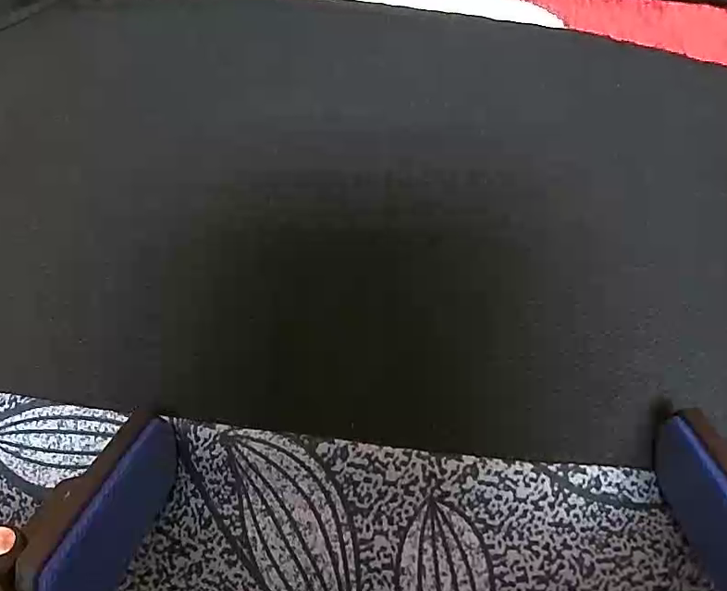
- The pants at column 427, row 200 is how far from the camera? Give it in cm. Answer in JSON.
- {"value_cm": 13.1}
- Distance of pixel column 581, row 208 from the lens? Give it in cm. Answer in JSON.
- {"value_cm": 12.6}
- What distance is pixel column 428, row 252 from the camera at? Give it in cm. Answer in JSON.
- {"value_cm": 12.5}
